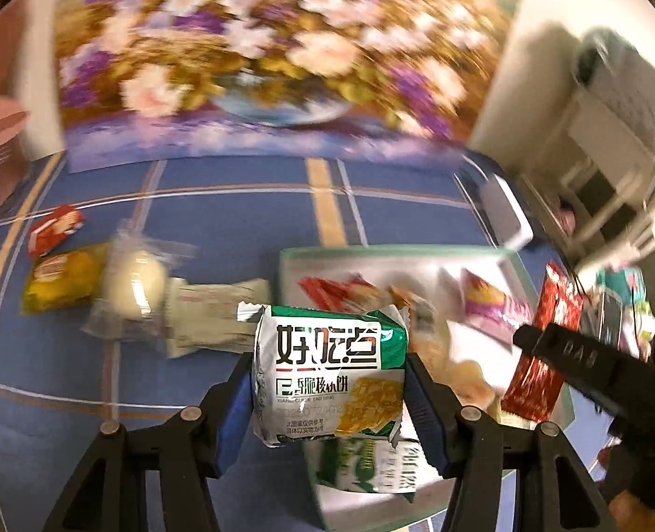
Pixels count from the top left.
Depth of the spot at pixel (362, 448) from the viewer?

About 6.5 in.

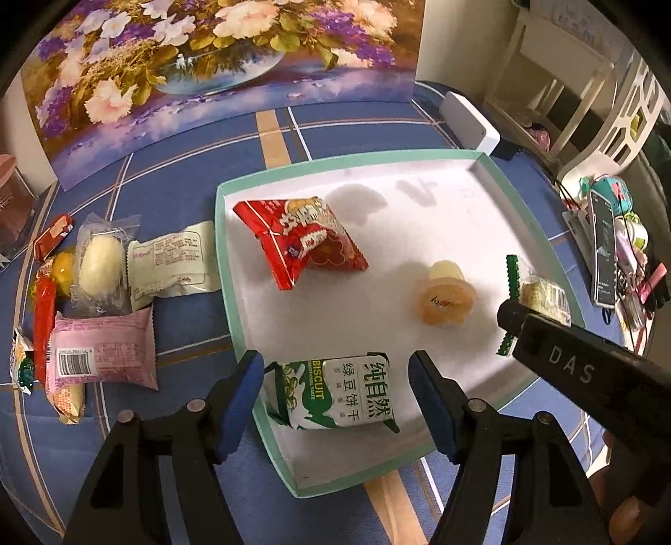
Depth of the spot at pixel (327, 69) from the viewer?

About 10.0 in.

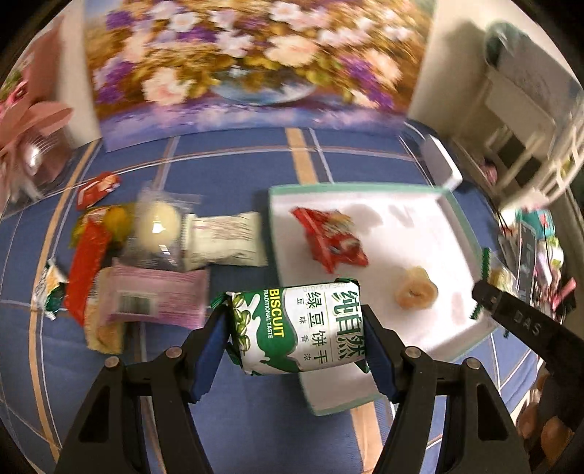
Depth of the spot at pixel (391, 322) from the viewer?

About 8.5 in.

